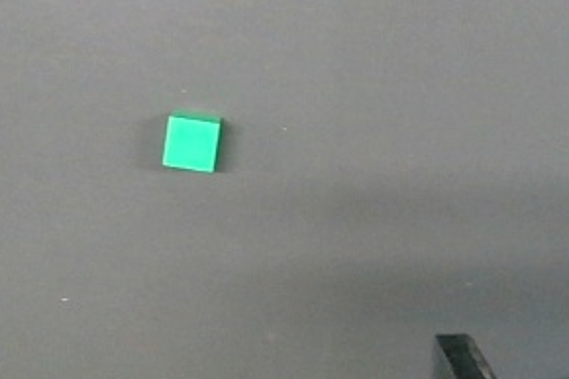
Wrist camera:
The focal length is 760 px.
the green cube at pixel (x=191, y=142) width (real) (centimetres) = 3.9
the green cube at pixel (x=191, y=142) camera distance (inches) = 21.7
